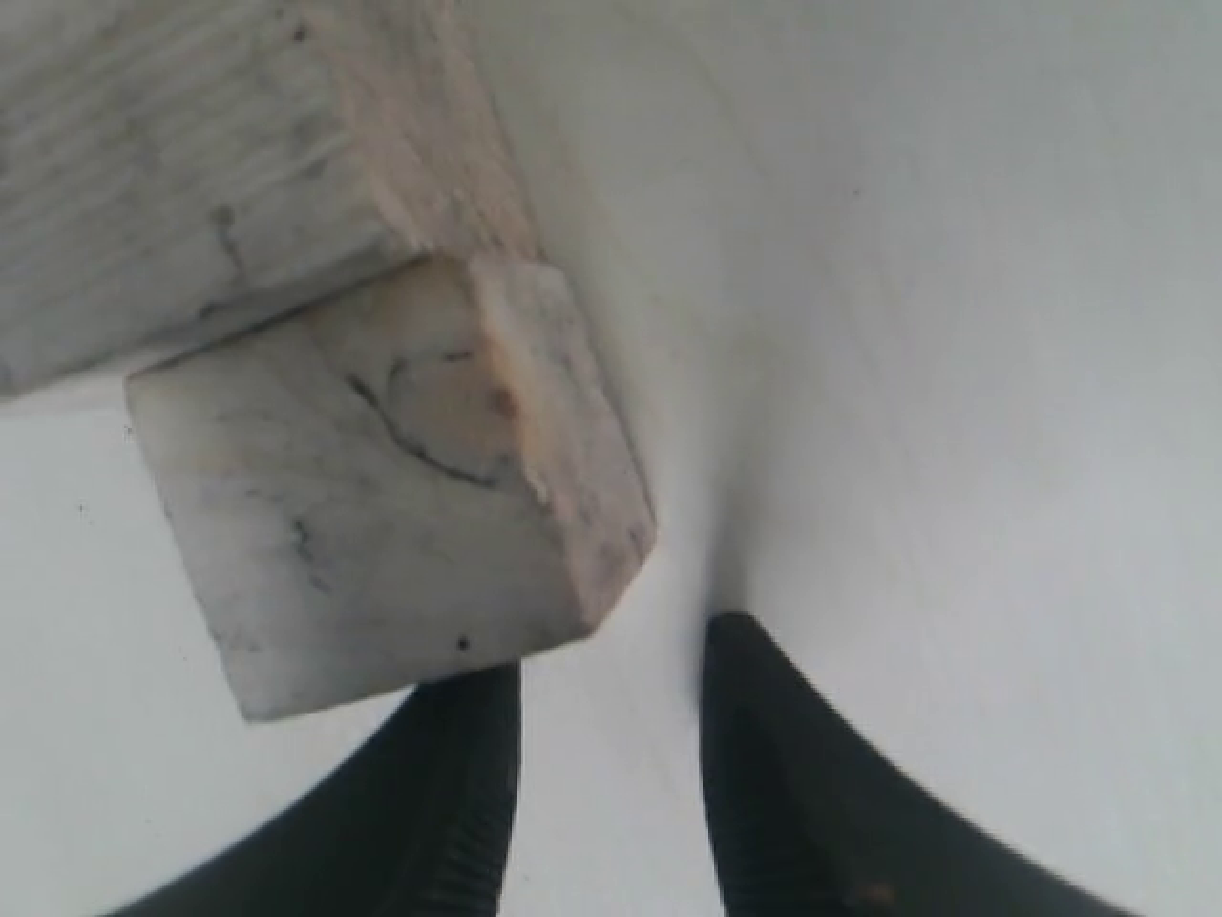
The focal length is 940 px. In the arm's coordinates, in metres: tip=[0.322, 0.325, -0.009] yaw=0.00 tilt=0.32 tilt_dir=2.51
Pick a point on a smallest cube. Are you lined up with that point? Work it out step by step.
Smallest cube: at (392, 518)
Going straight down, the gripper lands at: (620, 642)
Offset right in the image ≈ -0.012 m
Offset up in the image ≈ 0.028 m
Image right, in the arm's axes = (cos(yaw), sin(yaw)) = (cos(0.00), sin(0.00)) = (1.000, 0.000)
Image up, in the arm's axes = (-sin(yaw), cos(yaw)) = (0.000, 1.000)
Move = offset right × image right + offset up × image up = -0.012 × (1.000, 0.000) + 0.028 × (0.000, 1.000) = (-0.012, 0.028) m
Target = tip + move = (0.322, 0.325) + (-0.012, 0.028) = (0.310, 0.353) m
Distance to move = √((-0.012)² + 0.028²) = 0.030 m
Lined up (within 0.02 m)? 0.030 ≥ 0.02, so no
